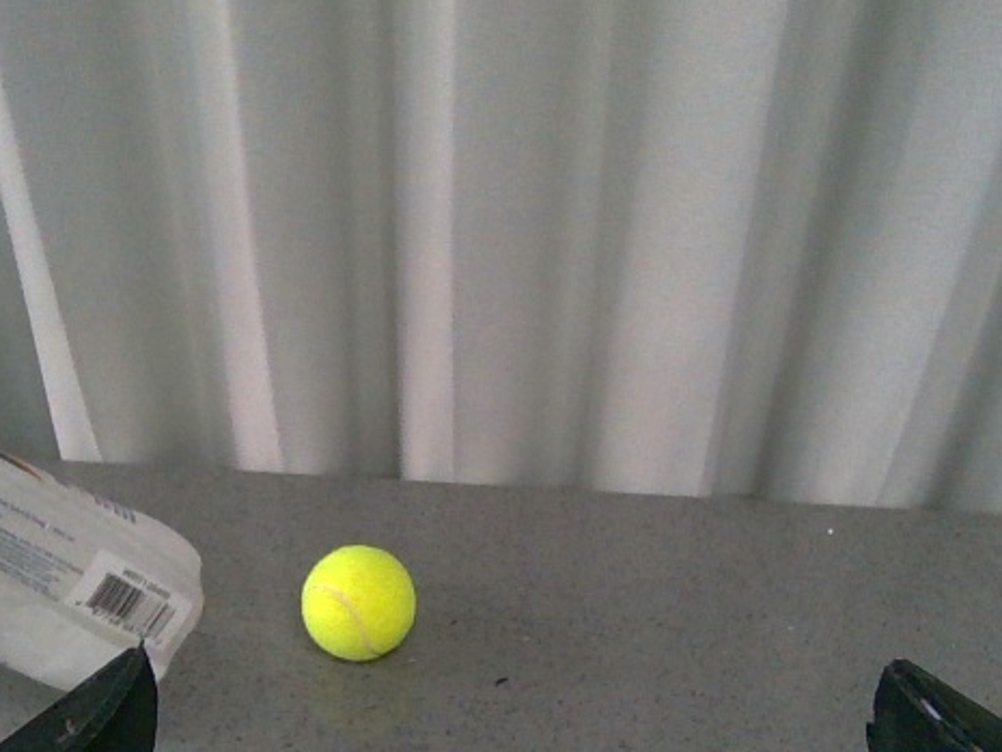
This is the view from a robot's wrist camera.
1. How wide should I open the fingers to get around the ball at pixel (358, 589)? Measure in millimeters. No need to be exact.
About 66 mm.
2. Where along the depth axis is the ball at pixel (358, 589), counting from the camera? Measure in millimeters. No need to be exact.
About 496 mm.
